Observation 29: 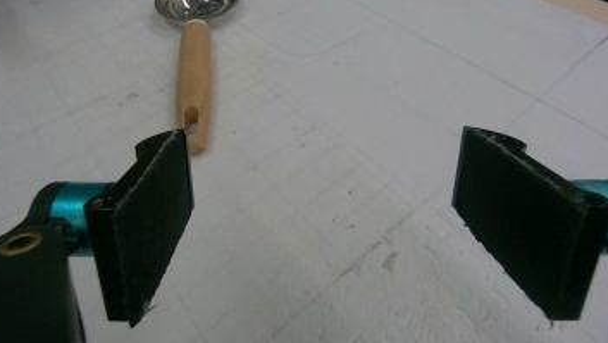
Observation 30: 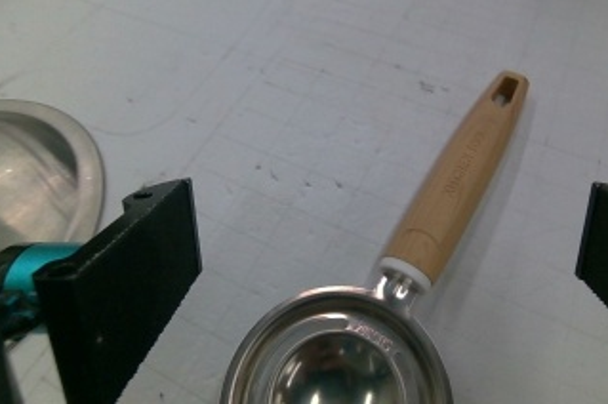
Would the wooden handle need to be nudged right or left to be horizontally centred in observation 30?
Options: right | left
left
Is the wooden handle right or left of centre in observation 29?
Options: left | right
left
